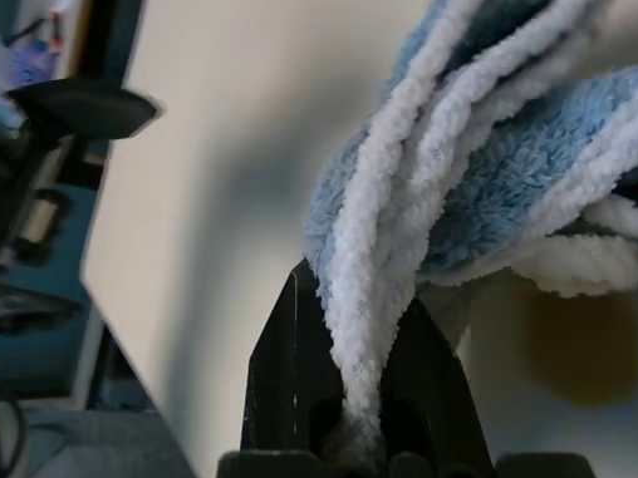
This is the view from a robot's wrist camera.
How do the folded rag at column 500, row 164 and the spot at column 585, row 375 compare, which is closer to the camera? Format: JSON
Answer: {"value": "folded rag at column 500, row 164"}
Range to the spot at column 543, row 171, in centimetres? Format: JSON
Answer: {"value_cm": 9.6}
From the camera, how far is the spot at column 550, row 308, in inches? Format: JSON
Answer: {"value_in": 6.6}
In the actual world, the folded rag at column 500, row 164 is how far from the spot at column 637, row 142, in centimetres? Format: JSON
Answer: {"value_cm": 2.3}
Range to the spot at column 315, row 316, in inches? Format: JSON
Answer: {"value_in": 3.6}
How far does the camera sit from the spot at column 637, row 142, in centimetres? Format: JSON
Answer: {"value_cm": 8.7}
